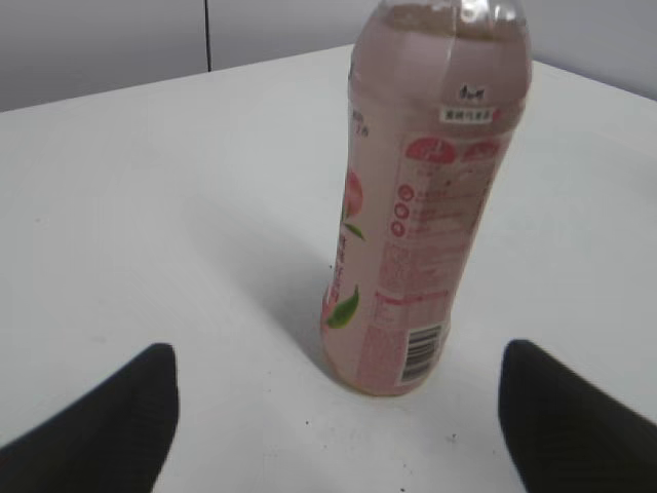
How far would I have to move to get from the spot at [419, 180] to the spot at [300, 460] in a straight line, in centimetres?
11.9 cm
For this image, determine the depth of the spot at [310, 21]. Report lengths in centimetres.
70.2 cm
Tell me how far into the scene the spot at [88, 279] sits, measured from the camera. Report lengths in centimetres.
26.4 cm
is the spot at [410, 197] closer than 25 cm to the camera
yes
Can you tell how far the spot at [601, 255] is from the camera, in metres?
0.329 m
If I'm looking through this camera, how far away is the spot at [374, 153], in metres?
0.168 m
